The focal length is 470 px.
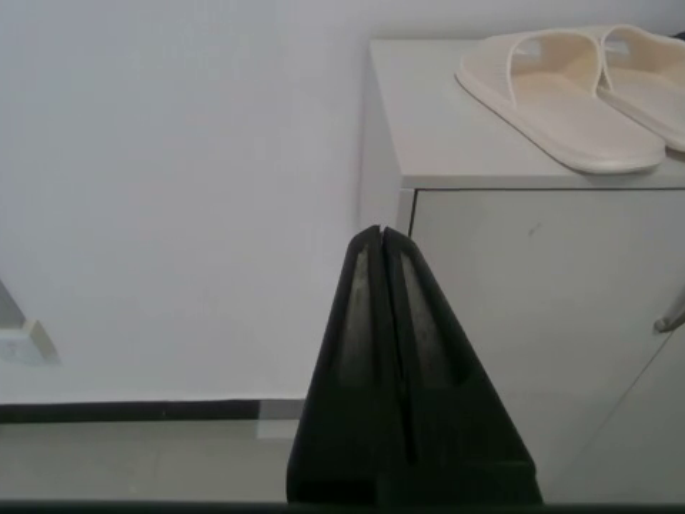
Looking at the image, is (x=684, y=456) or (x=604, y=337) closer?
(x=604, y=337)

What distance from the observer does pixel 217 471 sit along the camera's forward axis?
0.794 metres

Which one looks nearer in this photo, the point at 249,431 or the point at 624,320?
the point at 624,320

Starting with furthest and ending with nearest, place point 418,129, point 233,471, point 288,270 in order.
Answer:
point 233,471, point 288,270, point 418,129

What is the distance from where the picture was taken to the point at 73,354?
0.726 metres

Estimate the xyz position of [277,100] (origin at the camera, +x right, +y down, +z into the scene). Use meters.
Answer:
(-0.070, -0.168, 0.500)

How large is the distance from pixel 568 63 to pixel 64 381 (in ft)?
2.751

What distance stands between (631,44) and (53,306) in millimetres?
738

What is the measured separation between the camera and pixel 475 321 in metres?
0.354

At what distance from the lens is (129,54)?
46.5 cm

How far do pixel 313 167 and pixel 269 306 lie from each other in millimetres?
234

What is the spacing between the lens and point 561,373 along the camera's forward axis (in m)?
0.415

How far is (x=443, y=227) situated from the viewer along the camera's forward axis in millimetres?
291

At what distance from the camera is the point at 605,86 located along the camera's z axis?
31.6 cm

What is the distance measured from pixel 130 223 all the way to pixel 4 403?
486 millimetres

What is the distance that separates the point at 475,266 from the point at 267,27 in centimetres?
31.8

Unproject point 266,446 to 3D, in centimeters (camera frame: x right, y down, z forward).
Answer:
(-13.8, 33.9, 82.7)

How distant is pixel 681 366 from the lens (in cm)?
42.4

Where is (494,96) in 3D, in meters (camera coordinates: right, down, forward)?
(0.103, -0.109, 0.316)

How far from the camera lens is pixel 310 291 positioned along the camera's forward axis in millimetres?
665

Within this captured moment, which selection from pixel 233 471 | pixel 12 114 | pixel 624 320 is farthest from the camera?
pixel 233 471

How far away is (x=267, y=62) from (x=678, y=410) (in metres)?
0.557

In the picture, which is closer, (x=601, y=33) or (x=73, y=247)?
(x=601, y=33)
